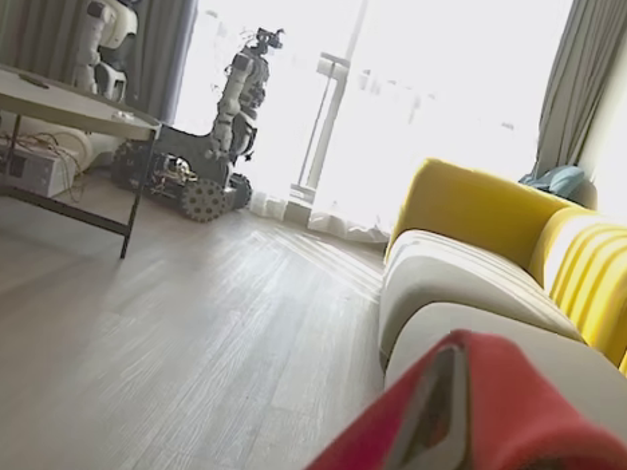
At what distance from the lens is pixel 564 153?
396.8cm

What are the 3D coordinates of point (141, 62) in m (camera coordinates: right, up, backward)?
(-0.907, 0.939, -3.984)

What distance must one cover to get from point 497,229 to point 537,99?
56.51 inches

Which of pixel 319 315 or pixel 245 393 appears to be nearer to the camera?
pixel 245 393

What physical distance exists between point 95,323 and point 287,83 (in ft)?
8.264

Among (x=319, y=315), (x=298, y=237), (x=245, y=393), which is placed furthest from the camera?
(x=298, y=237)

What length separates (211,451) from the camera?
56.57 inches

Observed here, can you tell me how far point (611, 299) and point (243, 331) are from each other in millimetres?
1132

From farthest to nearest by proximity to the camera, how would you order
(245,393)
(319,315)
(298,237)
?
1. (298,237)
2. (319,315)
3. (245,393)

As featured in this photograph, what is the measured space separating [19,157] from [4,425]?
180.3 cm

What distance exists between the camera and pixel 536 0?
3969 mm

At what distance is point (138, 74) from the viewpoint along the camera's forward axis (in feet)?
13.092

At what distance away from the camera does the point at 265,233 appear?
367.3cm

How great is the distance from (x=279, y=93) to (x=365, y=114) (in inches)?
20.34

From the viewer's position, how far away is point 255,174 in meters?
4.205

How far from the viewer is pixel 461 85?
4.049 m

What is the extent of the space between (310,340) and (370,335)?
296 millimetres

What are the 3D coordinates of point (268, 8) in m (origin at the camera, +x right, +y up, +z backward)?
(-0.243, 1.323, -4.117)

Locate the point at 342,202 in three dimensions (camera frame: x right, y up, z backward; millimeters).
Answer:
(184, 192, -4172)

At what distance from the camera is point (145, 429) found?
147.1 centimetres

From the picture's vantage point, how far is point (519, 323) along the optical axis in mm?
1653

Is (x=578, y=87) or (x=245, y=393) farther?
(x=578, y=87)
